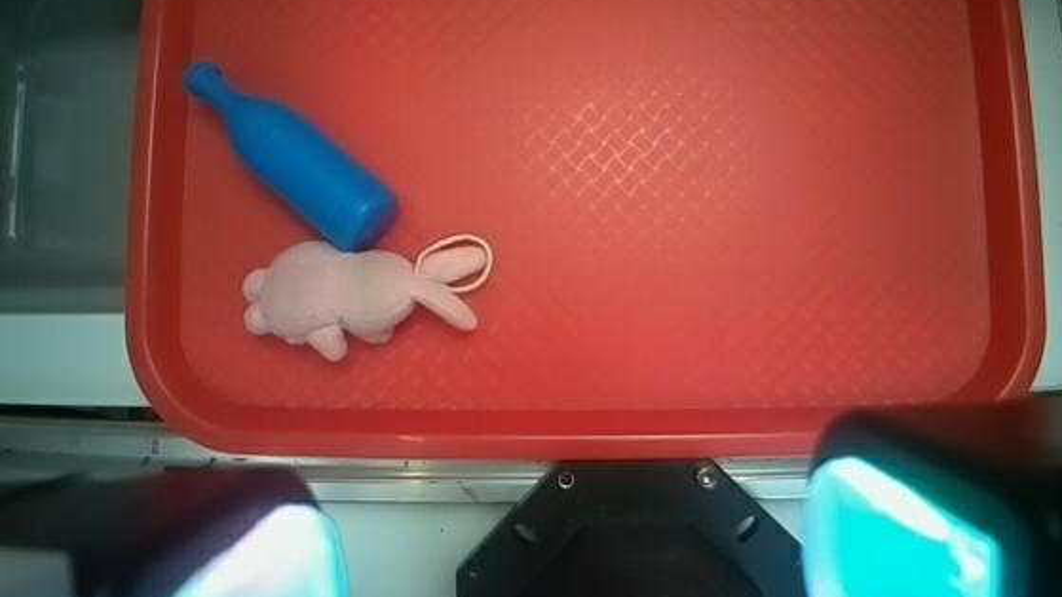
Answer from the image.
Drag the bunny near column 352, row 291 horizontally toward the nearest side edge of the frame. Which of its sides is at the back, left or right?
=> right
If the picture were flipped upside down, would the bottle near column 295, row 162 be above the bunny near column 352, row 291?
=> no
